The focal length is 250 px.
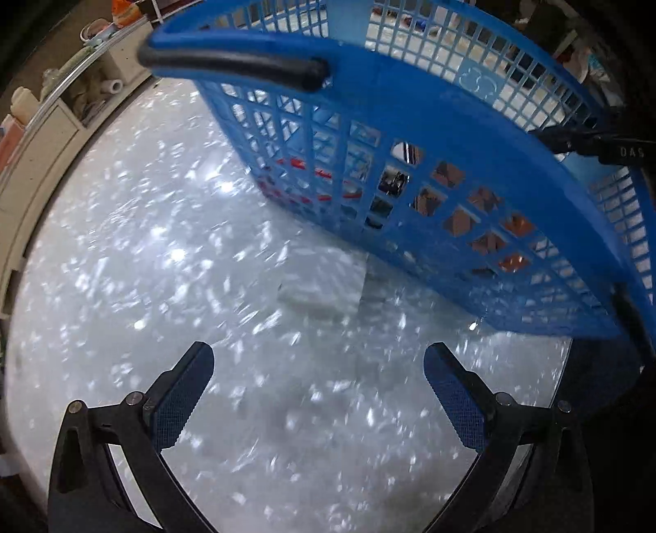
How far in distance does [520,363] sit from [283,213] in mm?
237

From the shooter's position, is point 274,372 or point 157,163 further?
point 157,163

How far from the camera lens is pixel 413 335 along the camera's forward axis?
0.164m

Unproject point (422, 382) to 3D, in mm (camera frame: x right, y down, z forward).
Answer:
(71, 78, 156)

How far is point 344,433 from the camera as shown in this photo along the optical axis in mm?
146

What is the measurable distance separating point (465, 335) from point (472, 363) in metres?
0.024

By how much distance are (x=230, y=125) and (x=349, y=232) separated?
98mm

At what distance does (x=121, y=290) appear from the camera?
16.5cm

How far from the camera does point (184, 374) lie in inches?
3.07

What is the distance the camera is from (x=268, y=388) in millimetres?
153

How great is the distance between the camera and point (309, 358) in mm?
159

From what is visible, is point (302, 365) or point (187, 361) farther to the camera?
point (302, 365)

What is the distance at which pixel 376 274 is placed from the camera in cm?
17.3

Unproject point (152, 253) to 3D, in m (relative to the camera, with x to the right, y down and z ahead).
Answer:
(-0.140, -0.015, 0.173)

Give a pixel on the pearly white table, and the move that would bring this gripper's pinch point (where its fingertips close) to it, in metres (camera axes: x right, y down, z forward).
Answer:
(163, 266), offset (-0.125, -0.039, 0.040)

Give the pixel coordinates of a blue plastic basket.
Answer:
(430, 123)

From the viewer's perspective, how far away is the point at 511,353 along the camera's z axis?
16.0cm

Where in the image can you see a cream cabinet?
[53,135]

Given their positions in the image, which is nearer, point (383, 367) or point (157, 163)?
point (383, 367)

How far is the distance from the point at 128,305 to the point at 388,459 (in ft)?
0.774
